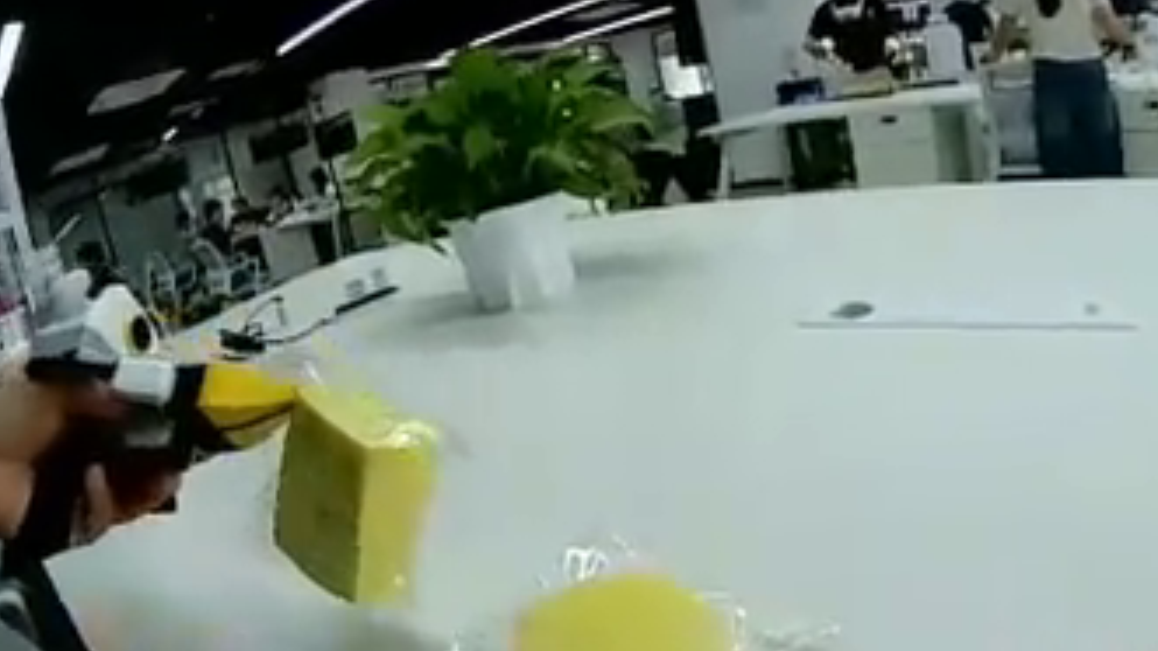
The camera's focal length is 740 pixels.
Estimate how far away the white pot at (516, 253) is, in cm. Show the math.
Actual span ≈ 13.1 cm
Opposite edges: (466, 270), (568, 243)
Span in pixels = √((568 − 466)² + (270 − 243)²) = 106 px
Distance from the camera = focal length × actual span ÷ span in pixels = 740 × 13.1 ÷ 106 = 91.5 cm
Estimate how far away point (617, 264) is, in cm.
100.3
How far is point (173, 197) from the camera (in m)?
5.014
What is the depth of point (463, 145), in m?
0.801
